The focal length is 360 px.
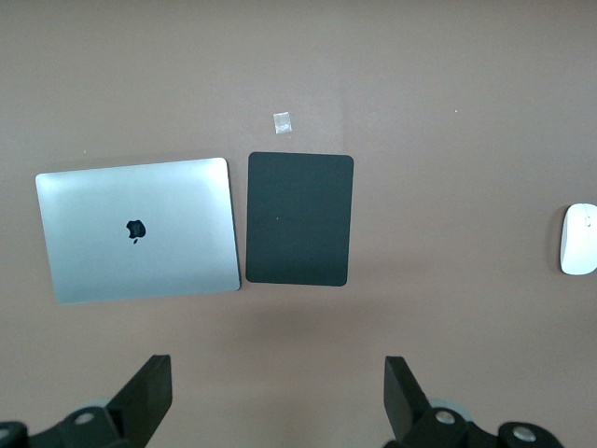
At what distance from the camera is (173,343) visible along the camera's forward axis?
60.0cm

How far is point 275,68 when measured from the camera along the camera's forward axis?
544 millimetres

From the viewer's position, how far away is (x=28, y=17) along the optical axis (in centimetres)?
54.1

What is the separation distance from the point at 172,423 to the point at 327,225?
1.424 ft

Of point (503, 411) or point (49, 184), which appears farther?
point (503, 411)

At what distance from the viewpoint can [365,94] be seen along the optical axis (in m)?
0.546

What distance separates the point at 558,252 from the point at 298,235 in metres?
0.415

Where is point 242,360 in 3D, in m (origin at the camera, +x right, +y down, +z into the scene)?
(-0.099, 0.221, 0.602)

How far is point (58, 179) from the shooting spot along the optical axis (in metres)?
0.563

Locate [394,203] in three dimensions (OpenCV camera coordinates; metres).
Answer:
(0.145, -0.039, 0.566)

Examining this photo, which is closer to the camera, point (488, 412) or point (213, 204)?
point (213, 204)

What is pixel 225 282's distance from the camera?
0.578m

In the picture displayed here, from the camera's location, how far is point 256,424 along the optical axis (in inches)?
24.24

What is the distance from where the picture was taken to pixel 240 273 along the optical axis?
0.582m

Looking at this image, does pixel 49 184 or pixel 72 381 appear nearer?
pixel 49 184

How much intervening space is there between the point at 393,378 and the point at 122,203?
54.3 cm

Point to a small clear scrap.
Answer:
[283,123]

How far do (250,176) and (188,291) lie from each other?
0.209 metres
